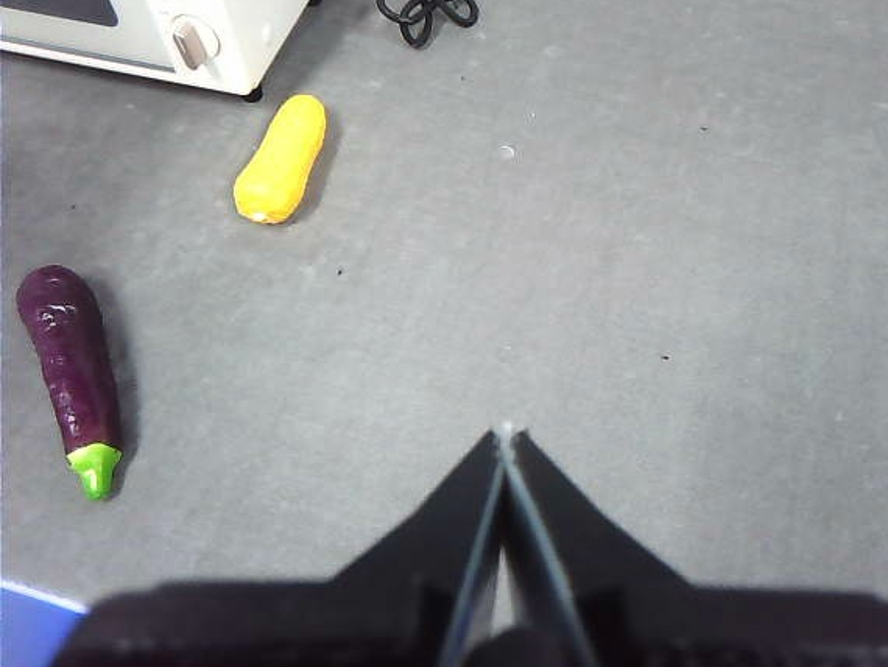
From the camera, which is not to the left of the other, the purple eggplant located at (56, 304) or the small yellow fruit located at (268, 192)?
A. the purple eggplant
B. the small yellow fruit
B.
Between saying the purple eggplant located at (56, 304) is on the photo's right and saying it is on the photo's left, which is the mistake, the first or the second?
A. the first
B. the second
A.
